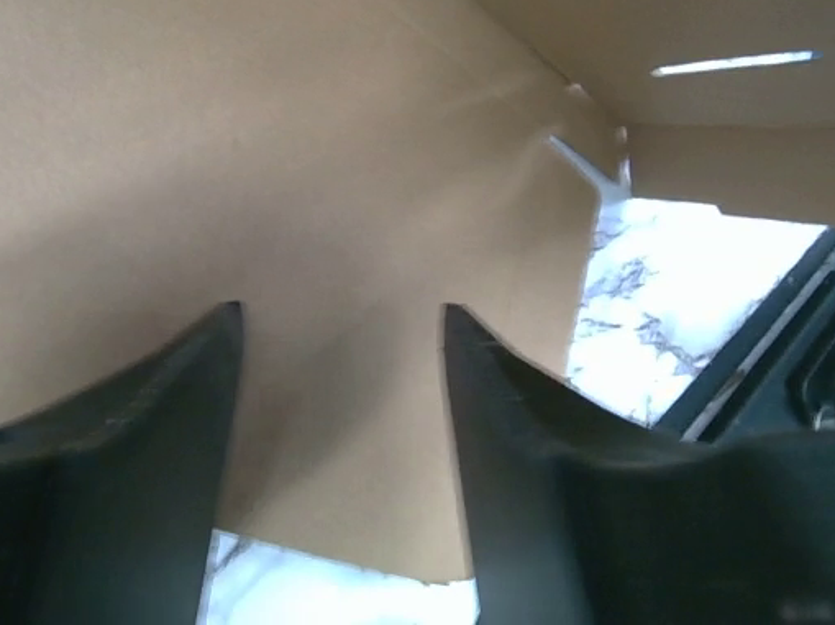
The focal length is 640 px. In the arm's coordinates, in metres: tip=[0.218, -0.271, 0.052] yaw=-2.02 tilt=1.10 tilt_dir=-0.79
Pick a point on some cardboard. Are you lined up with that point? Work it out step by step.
Cardboard: pixel (158, 82)
Going straight down, the gripper lands at: (274, 319)
Error right in the picture ~ -0.035 m
Error up in the picture ~ 0.061 m
Picture right, in the arm's axes = (cos(yaw), sin(yaw)) = (cos(-2.02), sin(-2.02)) = (-0.434, -0.901)
Picture up, in the arm's axes = (-sin(yaw), cos(yaw)) = (0.901, -0.434)
Move = error right * picture right + error up * picture up = -0.035 * (-0.434, -0.901) + 0.061 * (0.901, -0.434) = (0.070, 0.005) m
New position = tip + move = (0.218, -0.271) + (0.070, 0.005) = (0.288, -0.266) m
Distance to move = sqrt(0.070**2 + 0.005**2) = 0.070 m
Lined up (within 0.02 m)? 0.070 >= 0.02, so no
